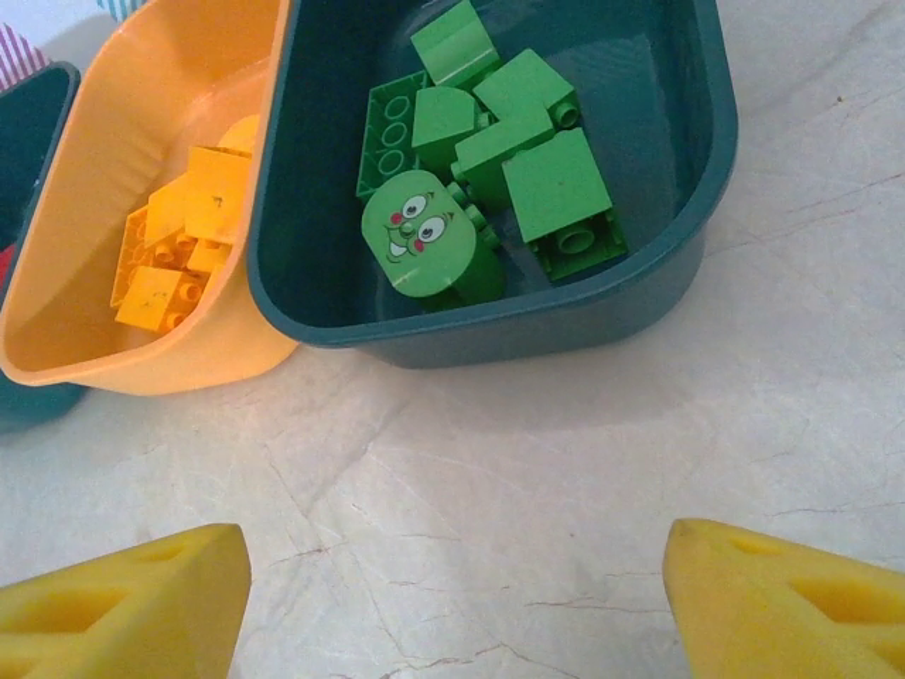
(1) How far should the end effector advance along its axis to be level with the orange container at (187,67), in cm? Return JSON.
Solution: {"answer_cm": 34}
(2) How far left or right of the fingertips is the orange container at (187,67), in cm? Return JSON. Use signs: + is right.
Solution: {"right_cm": -17}
